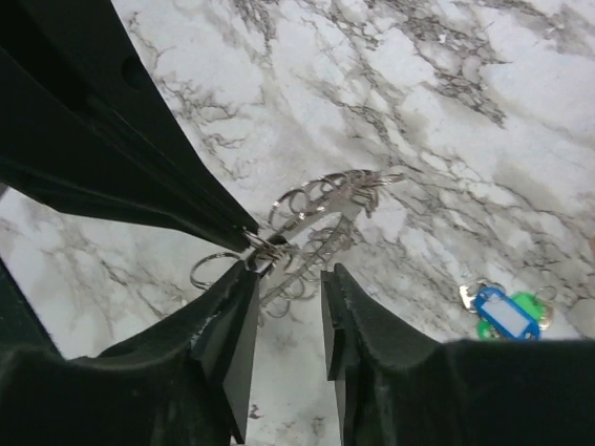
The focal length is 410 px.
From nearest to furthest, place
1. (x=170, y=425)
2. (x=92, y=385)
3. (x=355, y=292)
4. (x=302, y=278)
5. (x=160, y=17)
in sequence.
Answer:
(x=92, y=385), (x=170, y=425), (x=355, y=292), (x=302, y=278), (x=160, y=17)

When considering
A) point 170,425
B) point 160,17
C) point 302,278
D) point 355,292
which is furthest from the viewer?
point 160,17

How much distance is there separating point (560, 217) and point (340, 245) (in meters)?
0.163

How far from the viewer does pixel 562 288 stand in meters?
0.284

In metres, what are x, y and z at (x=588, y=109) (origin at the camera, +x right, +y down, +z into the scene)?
(0.225, -0.088, 0.309)

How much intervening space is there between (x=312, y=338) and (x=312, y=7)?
279 mm

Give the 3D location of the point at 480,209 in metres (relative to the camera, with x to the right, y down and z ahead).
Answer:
(0.136, -0.010, 0.303)

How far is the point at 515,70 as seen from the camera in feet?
1.058

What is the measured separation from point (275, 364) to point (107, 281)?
0.148 metres

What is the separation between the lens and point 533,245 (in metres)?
0.293

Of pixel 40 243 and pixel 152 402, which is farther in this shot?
pixel 40 243

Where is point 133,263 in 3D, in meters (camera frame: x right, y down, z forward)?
(-0.129, 0.032, 0.327)

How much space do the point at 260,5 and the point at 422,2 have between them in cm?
14.1

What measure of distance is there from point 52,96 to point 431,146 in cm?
27.7

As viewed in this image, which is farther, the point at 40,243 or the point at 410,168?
the point at 40,243

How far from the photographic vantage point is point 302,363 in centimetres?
29.6

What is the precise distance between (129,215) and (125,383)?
114mm

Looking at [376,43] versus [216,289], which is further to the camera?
[376,43]

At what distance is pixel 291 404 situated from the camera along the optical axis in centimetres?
29.1

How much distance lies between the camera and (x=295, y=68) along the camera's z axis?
0.347 metres

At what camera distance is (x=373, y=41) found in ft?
1.126

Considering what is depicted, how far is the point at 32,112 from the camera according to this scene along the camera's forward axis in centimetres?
9.2

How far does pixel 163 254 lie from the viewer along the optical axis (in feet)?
1.070
